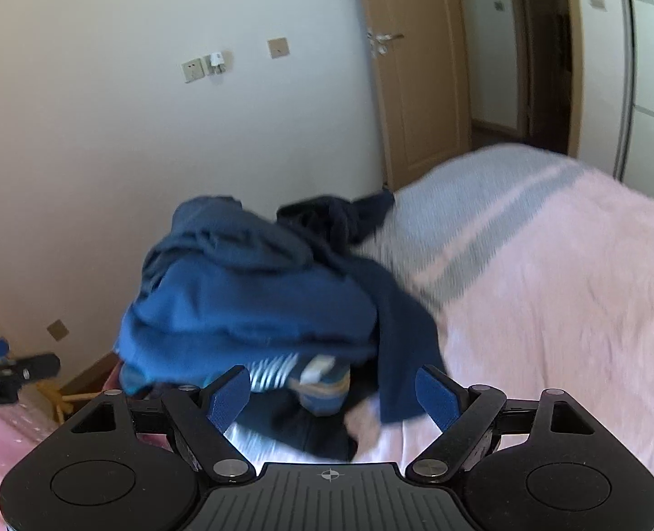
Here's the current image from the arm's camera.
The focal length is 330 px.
I need to know which of the point at (216, 444) and the bed near (557, 292) is farther from the camera.
A) the bed near (557, 292) B) the point at (216, 444)
A) the bed near (557, 292)
Which one is farther, camera-wise: the point at (399, 261) or the point at (225, 397)?
A) the point at (399, 261) B) the point at (225, 397)
A) the point at (399, 261)
Let me know whether the point at (217, 364) is farther from the camera than 860 mm.
A) Yes B) No
B) No
